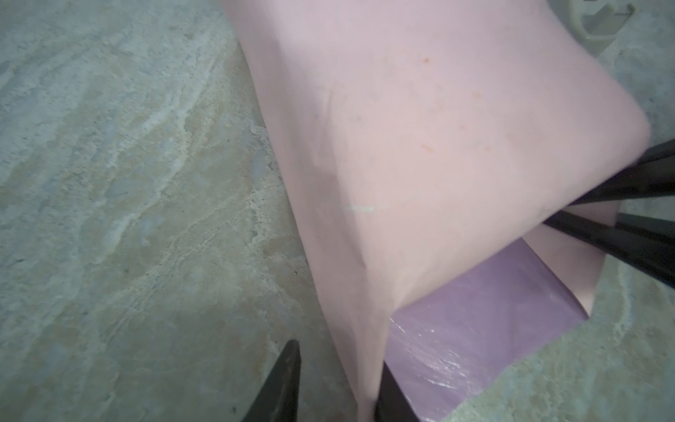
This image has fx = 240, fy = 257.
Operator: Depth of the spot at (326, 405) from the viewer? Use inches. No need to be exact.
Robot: About 4 in.
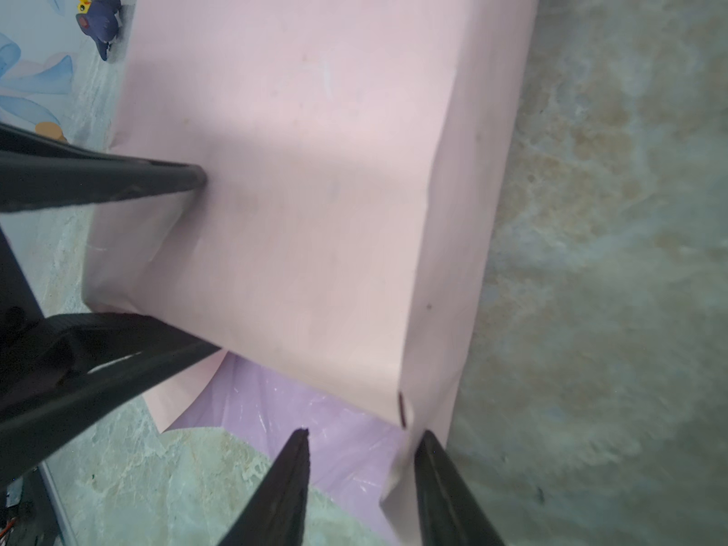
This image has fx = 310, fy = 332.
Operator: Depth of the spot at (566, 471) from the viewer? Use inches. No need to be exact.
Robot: About 4 in.
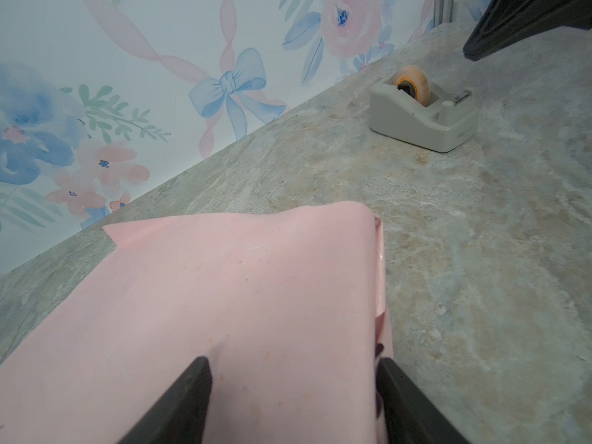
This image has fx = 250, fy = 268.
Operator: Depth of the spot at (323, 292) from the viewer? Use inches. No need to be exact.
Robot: About 4 in.
